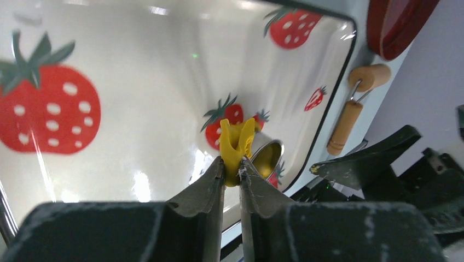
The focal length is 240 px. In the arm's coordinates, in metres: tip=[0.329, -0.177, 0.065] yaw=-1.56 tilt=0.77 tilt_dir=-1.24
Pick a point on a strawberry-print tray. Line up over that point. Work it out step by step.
Strawberry-print tray: pixel (128, 72)
Spot straight below the gripper: (183, 124)
Error right in the picture: about -0.029 m
Error up in the picture: about 0.052 m
Picture right, in the arm's axes = (cos(yaw), sin(yaw)) = (cos(-1.56), sin(-1.56)) = (0.011, -1.000)
Picture up, in the arm's axes = (-sin(yaw), cos(yaw)) = (1.000, 0.011)
Move = error right * picture right + error up * picture up = -0.029 * (0.011, -1.000) + 0.052 * (1.000, 0.011) = (0.052, 0.030) m
Target = tip + move = (0.329, -0.177) + (0.052, 0.030) = (0.381, -0.147) m
Distance to move = sqrt(0.052^2 + 0.030^2) = 0.060 m
Lined up before the move (within 0.02 m)? 0.060 >= 0.02, so no
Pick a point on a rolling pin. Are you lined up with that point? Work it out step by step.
Rolling pin: pixel (367, 77)
Spot straight below the gripper: (183, 124)
Error right in the picture: about 0.312 m
Error up in the picture: about -0.049 m (measured parallel to the ground, though from here the point appears above the landing spot)
Picture right, in the arm's axes = (cos(yaw), sin(yaw)) = (cos(-1.56), sin(-1.56)) = (0.011, -1.000)
Picture up, in the arm's axes = (-sin(yaw), cos(yaw)) = (1.000, 0.011)
Move = error right * picture right + error up * picture up = 0.312 * (0.011, -1.000) + (-0.049) * (1.000, 0.011) = (-0.046, -0.313) m
Target = tip + move = (0.329, -0.177) + (-0.046, -0.313) = (0.283, -0.490) m
Distance to move = sqrt((-0.046)^2 + (-0.313)^2) = 0.316 m
Lined up (within 0.02 m)? 0.316 >= 0.02, so no
